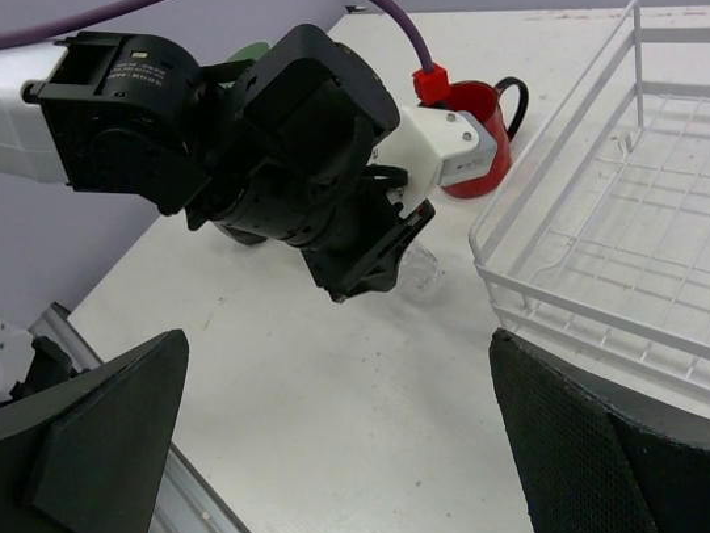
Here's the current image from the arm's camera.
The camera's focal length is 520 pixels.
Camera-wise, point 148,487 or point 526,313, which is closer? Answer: point 148,487
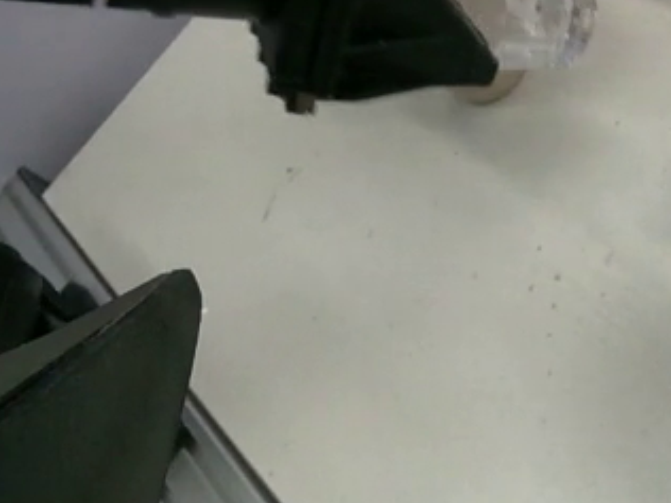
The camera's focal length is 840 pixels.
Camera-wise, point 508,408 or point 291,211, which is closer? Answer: point 508,408
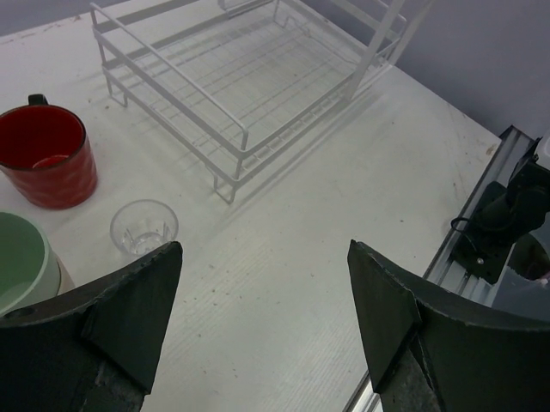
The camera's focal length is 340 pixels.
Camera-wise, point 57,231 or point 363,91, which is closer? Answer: point 57,231
